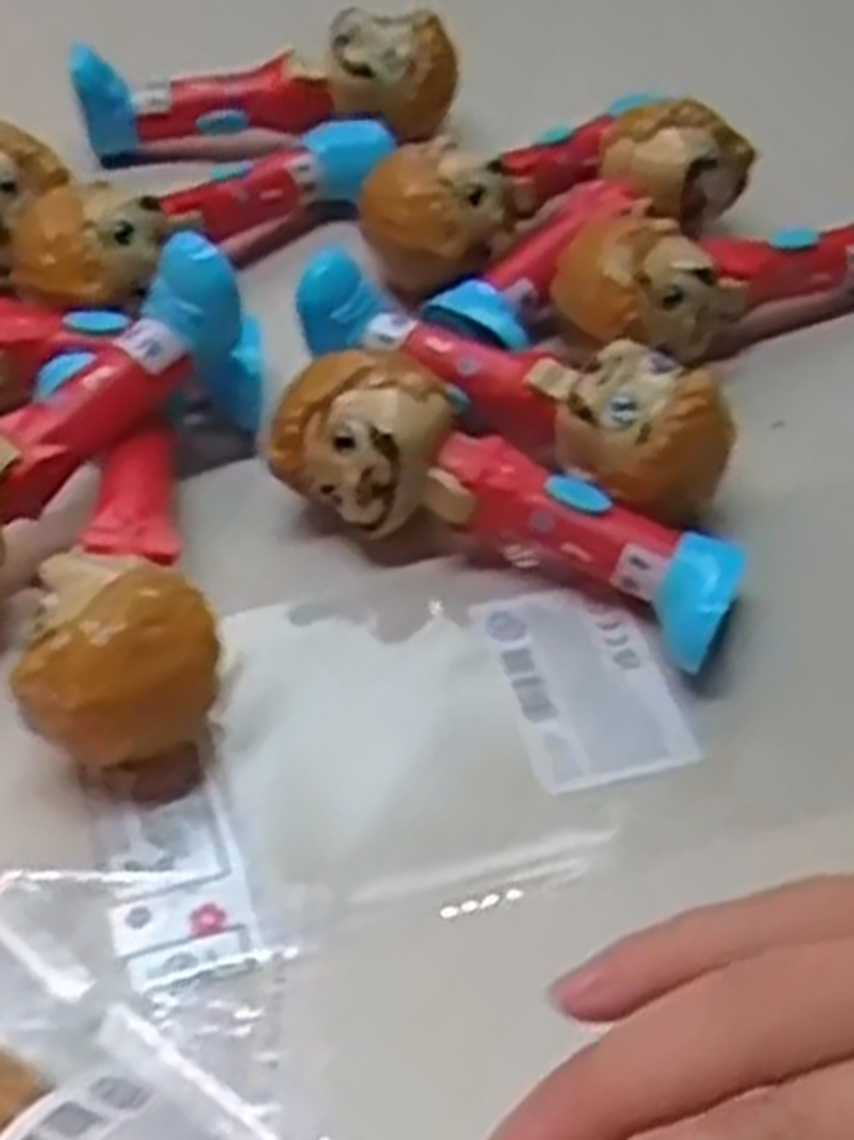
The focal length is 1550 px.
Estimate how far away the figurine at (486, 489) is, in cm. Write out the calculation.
Edge pixels: (286, 388), (718, 638)
Real span: about 12.4 cm
Apparent span = sqrt((718 - 286)^2 + (638 - 388)^2) = 499 px
Distance = focal length * real span / apparent span = 1550 * 12.4 / 499 = 38.5 cm
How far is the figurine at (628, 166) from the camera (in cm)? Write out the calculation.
Edge pixels: (422, 318), (725, 119)
Real span: about 10.7 cm
Apparent span = sqrt((725 - 422)^2 + (318 - 119)^2) = 363 px
Distance = focal length * real span / apparent span = 1550 * 10.7 / 363 = 45.7 cm
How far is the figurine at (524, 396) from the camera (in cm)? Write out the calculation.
Edge pixels: (296, 288), (729, 460)
Real span: about 12.3 cm
Apparent span = sqrt((729 - 296)^2 + (460 - 288)^2) = 466 px
Distance = focal length * real span / apparent span = 1550 * 12.3 / 466 = 40.9 cm
